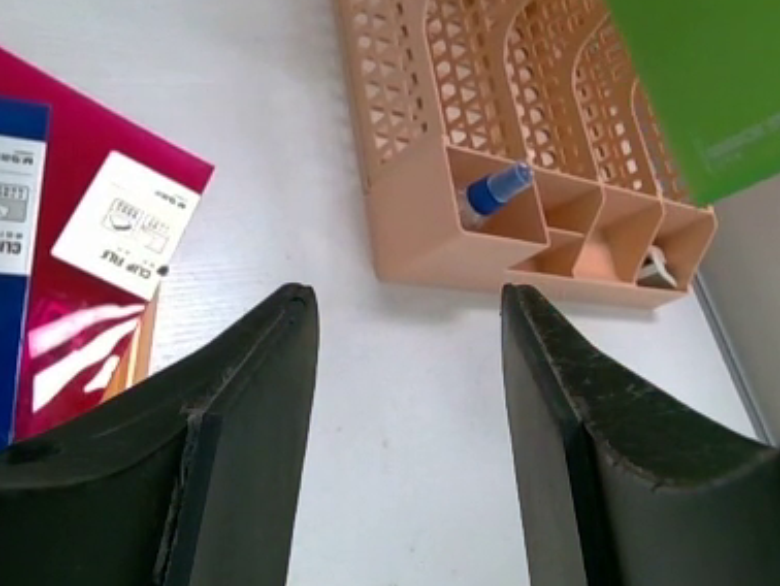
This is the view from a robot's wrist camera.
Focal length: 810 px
**Question:** In photo terms, if a rope tied to the red notebook is pulled leftwards, does the red notebook move away from the centre or toward the centre?
**Answer:** Away from the centre

**Question:** Suppose the picture were reflected as in a mirror. Where would the gripper sit relative to the red notebook, right or left?
**Answer:** Left

